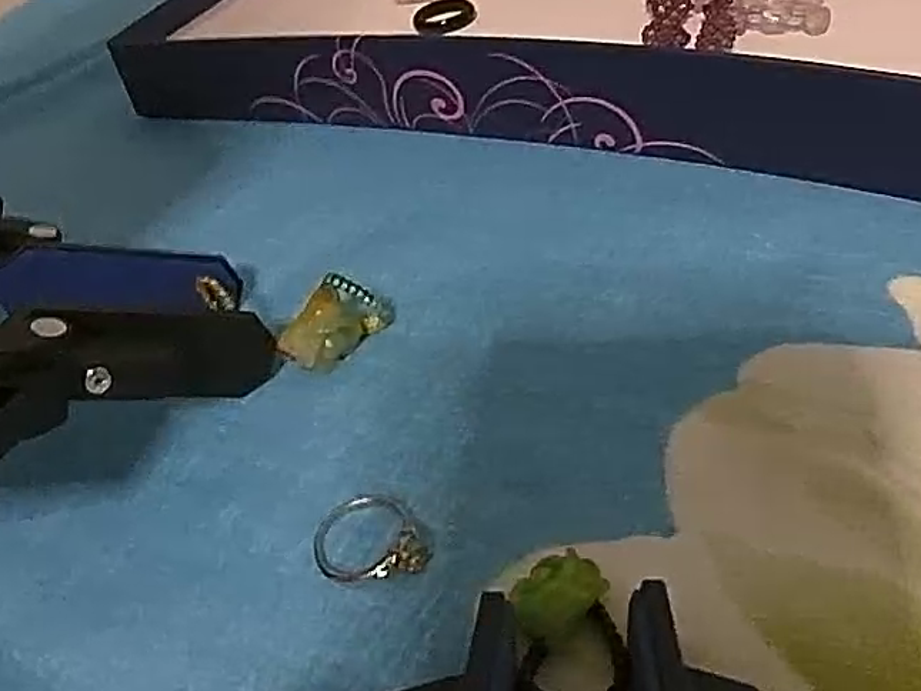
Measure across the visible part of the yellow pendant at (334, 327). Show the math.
Actual size ≈ 2.1 cm
Endpoints: (302, 367), (367, 287)
Apparent size = sqrt((367 - 302)^2 + (367 - 287)^2) = 103 px
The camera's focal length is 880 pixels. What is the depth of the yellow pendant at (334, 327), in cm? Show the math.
Depth = focal length * actual size / apparent size = 880 * 2.1 / 103 = 17.9 cm
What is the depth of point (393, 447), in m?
0.162
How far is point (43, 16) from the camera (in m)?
0.424
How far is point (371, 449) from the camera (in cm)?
16.3
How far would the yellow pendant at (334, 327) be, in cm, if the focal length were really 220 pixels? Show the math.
Depth = focal length * actual size / apparent size = 220 * 2.1 / 103 = 4.5 cm
